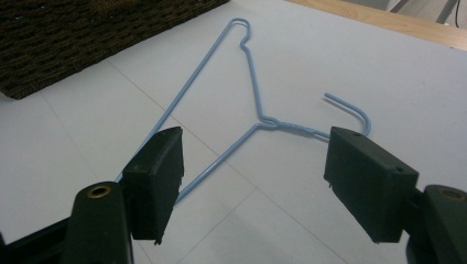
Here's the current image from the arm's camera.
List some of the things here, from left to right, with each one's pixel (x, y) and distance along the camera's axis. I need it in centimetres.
brown wicker basket: [43, 43], 28.8 cm
blue wire hanger: [267, 122], 23.9 cm

